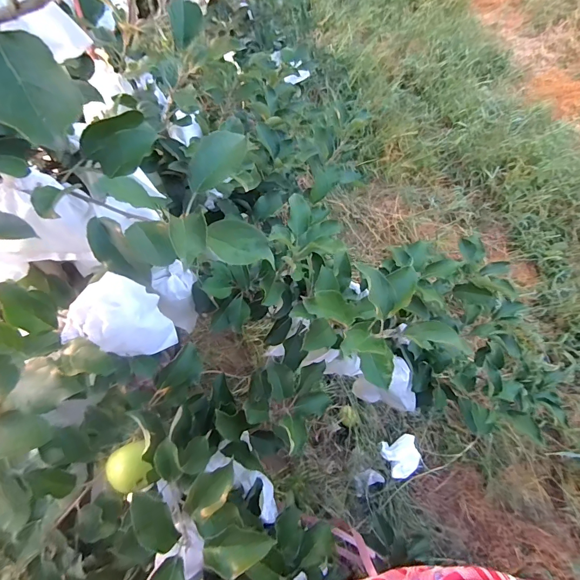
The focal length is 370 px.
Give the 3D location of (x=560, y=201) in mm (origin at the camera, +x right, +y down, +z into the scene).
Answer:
(1164, -382, 1575)

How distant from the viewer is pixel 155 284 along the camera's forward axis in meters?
0.563

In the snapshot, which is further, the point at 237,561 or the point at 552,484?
the point at 552,484

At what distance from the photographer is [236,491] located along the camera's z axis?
0.516 m

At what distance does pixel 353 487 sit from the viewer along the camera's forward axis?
1140 millimetres

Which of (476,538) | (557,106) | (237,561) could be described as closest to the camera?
(237,561)

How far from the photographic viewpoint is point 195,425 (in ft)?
1.743

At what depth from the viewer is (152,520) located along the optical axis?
0.344 m

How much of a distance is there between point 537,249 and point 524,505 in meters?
0.957

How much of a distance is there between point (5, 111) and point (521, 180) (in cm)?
189.6

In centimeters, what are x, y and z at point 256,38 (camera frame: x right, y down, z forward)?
(-12.0, -89.3, 129.8)

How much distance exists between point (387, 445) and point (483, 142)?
4.930 feet

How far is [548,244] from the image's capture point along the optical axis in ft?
4.841

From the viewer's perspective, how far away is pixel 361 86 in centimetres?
189.8

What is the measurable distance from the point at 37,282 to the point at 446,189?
1.747 m

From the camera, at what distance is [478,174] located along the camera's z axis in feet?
5.705

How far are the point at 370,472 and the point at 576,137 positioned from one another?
2.068m

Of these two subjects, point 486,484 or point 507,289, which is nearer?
point 507,289

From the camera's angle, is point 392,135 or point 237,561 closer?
point 237,561

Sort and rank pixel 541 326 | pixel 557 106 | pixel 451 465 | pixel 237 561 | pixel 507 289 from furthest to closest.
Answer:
pixel 557 106
pixel 541 326
pixel 451 465
pixel 507 289
pixel 237 561

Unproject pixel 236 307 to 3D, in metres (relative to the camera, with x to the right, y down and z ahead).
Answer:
(-0.082, 0.026, 0.566)

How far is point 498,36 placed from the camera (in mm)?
2198

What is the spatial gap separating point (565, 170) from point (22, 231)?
1.887m
